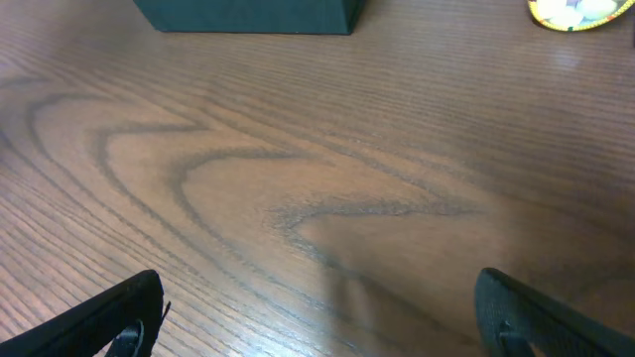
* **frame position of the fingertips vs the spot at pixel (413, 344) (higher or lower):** Higher
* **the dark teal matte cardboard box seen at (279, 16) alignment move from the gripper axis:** Left: 2.9 centimeters; up: 8.2 centimeters
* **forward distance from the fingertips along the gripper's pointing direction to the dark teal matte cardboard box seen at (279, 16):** 21.0 centimeters
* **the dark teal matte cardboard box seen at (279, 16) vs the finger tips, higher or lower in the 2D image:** Higher
